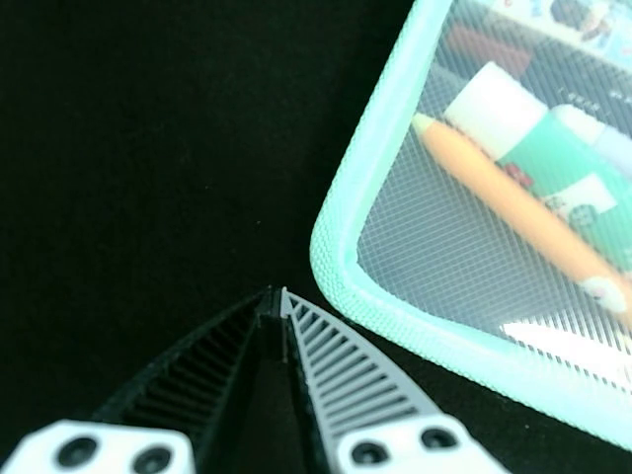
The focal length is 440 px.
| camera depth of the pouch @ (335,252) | 0.14 m |
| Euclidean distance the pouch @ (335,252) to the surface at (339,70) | 0.07 m |
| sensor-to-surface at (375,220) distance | 0.16 m |
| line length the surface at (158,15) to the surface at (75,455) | 0.16 m |
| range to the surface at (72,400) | 0.16 m |
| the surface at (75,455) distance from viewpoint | 0.07 m |
